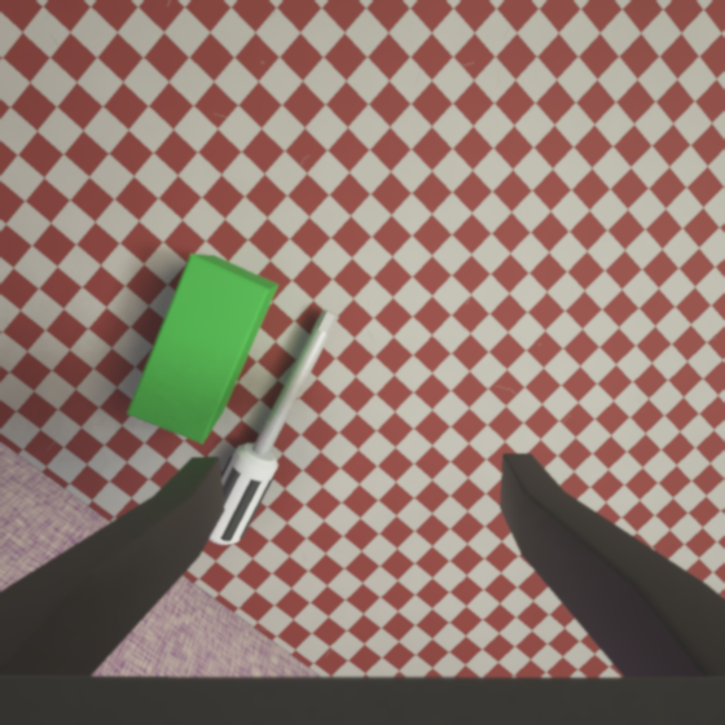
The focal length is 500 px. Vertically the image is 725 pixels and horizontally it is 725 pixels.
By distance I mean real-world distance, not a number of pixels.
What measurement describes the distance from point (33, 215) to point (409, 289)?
0.188m

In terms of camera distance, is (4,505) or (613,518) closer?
(613,518)

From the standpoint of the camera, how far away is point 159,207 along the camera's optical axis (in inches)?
9.66

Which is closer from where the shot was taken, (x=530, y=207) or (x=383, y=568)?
(x=530, y=207)

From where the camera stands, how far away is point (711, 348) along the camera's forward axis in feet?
0.925

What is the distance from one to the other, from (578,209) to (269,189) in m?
0.159

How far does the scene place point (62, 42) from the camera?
0.228 m

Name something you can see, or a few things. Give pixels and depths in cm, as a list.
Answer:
- screwdriver [256, 458]: 25.2 cm
- block [201, 346]: 21.3 cm

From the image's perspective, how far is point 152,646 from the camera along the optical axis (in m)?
0.445

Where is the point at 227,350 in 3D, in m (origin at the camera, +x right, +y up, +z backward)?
(-0.058, 0.005, -0.214)

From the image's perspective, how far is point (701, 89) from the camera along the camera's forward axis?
0.832ft

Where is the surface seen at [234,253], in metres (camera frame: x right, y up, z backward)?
(-0.064, 0.055, -0.252)

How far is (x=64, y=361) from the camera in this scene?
10.10 inches

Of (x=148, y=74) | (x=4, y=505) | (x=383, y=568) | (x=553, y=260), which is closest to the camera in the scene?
(x=148, y=74)

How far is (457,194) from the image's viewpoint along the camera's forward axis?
0.836 feet

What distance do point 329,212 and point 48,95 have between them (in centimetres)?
13.9

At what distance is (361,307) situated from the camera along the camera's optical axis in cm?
26.3

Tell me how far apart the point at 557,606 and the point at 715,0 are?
0.338m
